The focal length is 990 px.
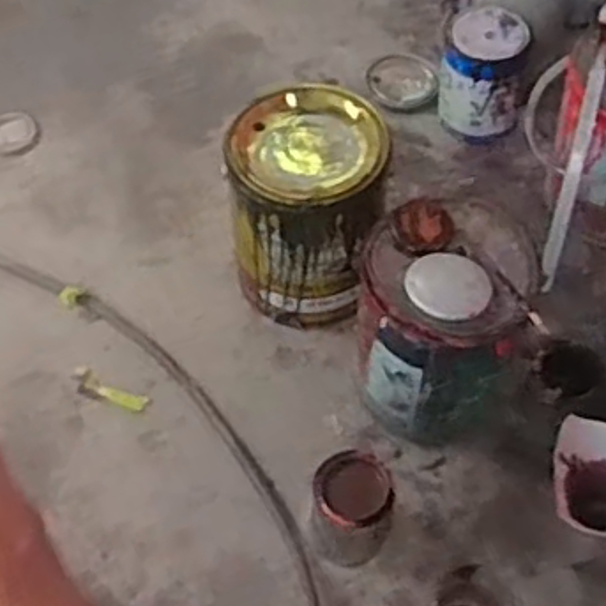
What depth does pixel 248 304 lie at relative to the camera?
1.105 metres

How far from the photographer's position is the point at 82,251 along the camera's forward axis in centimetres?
117.4

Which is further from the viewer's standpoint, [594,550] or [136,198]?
[136,198]

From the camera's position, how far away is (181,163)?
1246mm

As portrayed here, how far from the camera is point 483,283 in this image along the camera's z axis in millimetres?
864

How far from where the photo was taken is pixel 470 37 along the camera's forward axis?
1153 mm

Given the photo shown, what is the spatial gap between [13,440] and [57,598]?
62.1 centimetres

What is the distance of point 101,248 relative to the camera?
1179mm

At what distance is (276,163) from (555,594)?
495 millimetres

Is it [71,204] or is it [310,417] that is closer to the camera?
[310,417]

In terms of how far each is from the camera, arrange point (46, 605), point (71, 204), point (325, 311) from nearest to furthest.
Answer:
1. point (46, 605)
2. point (325, 311)
3. point (71, 204)

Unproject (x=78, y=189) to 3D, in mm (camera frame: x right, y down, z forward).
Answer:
(-272, -138, 1220)

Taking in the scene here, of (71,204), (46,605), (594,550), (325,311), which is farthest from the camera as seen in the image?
(71,204)

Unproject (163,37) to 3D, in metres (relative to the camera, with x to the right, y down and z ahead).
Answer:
(-0.183, -0.348, 1.311)

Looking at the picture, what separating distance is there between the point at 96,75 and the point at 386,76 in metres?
0.375

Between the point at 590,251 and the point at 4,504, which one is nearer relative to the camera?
the point at 4,504

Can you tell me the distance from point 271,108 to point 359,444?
0.354 metres

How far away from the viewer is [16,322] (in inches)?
43.23

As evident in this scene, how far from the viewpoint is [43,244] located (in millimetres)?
1172

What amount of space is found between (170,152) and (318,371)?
0.373 metres

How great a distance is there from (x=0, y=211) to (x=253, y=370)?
1.227 feet

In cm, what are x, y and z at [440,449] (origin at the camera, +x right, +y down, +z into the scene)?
(14.5, 15.4, 103.2)

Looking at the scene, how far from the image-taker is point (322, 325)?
109.4 cm
